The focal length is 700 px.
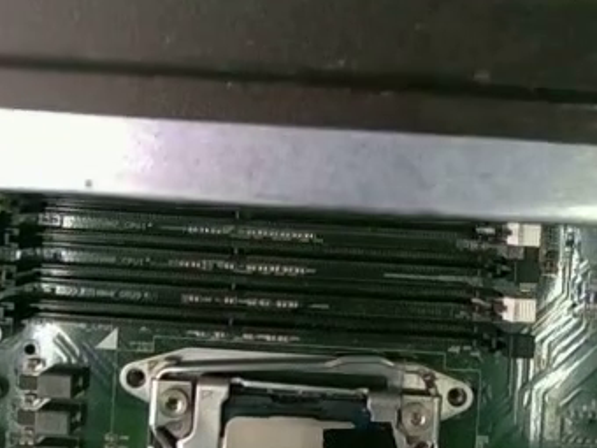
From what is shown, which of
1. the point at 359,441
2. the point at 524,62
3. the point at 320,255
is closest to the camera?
the point at 524,62

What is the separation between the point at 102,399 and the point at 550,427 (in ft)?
0.433

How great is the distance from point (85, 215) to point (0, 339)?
0.044 m

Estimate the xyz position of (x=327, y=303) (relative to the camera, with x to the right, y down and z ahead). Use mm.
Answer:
(9, 23, 205)

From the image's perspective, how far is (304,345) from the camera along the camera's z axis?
0.206m

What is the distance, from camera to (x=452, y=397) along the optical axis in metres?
0.208

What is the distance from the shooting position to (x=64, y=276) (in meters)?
0.205

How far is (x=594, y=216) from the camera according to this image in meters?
0.056

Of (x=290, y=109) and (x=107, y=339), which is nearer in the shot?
(x=290, y=109)

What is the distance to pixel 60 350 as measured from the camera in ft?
0.681

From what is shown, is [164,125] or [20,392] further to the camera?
[20,392]

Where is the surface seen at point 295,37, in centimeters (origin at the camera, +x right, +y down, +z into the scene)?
(0.0, -1.5, 5.4)

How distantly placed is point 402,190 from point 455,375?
16.2cm

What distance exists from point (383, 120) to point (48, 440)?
0.185m

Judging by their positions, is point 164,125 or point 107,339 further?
point 107,339

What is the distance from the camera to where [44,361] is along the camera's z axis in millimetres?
208

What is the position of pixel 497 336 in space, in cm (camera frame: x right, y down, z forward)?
(5.6, 3.1, 19.4)

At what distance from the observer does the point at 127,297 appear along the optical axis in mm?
206

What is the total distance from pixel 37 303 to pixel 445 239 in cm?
12.0

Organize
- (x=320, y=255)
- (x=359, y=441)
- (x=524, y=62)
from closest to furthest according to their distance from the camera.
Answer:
(x=524, y=62)
(x=359, y=441)
(x=320, y=255)

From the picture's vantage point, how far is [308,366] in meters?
0.205

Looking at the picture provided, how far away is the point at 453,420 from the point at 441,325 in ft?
0.094

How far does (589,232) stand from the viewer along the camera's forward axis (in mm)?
204
